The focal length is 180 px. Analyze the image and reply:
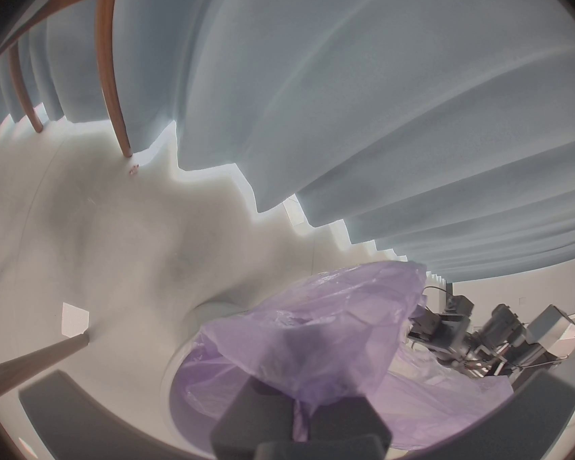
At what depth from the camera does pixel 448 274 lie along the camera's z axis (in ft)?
3.667

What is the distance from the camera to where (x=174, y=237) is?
359 millimetres

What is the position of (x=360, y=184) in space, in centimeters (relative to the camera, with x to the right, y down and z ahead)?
(16.3, -10.3, 37.1)

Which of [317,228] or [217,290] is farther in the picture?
[317,228]

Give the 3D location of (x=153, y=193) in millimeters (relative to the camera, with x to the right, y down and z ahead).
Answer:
(-312, -87, 349)

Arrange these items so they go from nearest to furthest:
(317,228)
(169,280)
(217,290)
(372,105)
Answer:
1. (372,105)
2. (169,280)
3. (217,290)
4. (317,228)

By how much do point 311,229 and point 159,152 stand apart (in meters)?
0.505

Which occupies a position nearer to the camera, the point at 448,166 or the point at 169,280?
the point at 448,166

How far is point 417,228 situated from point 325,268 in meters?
0.322

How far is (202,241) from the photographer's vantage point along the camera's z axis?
1.288 feet

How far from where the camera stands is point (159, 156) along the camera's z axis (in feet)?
1.201

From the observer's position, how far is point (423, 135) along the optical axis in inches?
9.26

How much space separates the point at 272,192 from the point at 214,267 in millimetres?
221

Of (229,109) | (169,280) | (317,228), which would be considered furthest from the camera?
(317,228)

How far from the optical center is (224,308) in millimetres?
381

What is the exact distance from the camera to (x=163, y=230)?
1.142 ft

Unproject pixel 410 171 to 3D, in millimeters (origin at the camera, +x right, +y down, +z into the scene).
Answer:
(231, -113, 279)

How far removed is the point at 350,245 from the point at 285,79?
1.992ft

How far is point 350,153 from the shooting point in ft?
0.745

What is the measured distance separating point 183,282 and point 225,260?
0.113 metres

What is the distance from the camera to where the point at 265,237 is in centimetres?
48.8

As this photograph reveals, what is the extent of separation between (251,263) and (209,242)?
4.69 inches

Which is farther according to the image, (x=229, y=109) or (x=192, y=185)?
(x=192, y=185)
